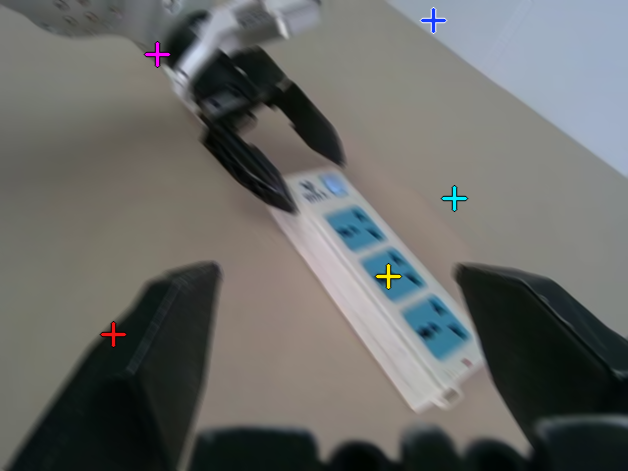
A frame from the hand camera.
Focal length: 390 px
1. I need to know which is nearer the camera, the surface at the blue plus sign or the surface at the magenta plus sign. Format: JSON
{"value": "surface at the magenta plus sign"}
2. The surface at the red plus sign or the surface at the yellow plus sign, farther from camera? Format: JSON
{"value": "surface at the yellow plus sign"}
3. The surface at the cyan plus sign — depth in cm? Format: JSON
{"value_cm": 39.1}
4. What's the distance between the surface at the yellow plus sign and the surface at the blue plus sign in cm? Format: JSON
{"value_cm": 55.1}
